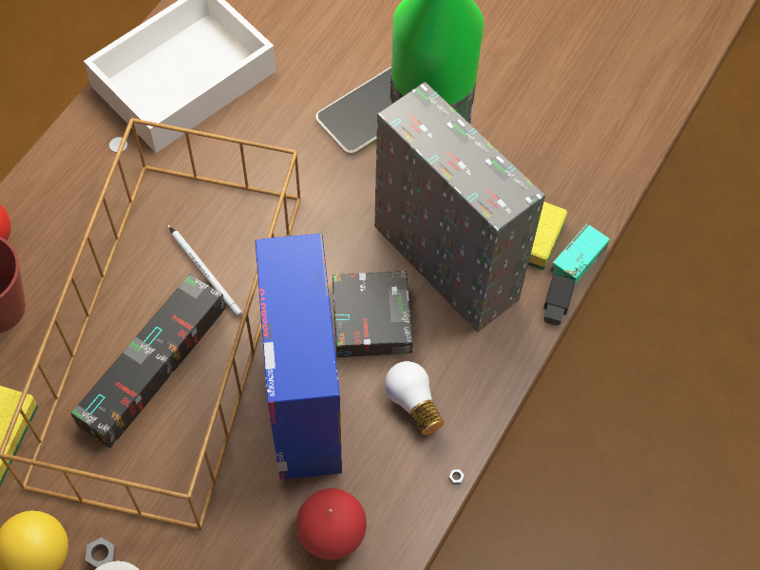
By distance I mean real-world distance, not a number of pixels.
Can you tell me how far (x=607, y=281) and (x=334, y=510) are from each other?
1.300m

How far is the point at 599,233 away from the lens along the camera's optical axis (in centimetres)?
133.9

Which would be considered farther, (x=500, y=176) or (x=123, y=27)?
(x=123, y=27)

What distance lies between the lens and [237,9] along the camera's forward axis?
150.4cm

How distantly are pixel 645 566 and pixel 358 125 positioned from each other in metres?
1.045

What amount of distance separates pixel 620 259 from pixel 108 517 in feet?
4.569

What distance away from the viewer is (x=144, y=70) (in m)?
1.454

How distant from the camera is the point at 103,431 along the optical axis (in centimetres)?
120.6

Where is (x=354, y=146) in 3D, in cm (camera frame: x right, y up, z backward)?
(-2.8, 15.6, -140.2)

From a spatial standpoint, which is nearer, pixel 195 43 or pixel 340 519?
pixel 340 519

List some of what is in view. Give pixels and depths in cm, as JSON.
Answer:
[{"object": "tray", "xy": [180, 67], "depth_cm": 145.7}]

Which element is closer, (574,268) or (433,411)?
(433,411)

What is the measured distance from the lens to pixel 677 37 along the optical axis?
1.495 metres

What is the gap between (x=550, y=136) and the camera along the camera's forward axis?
142.3cm

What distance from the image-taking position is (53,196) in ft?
4.507

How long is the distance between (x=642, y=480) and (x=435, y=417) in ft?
3.403

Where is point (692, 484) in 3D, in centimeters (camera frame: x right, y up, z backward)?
(54.1, -34.7, -215.0)

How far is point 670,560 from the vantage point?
2.087 meters
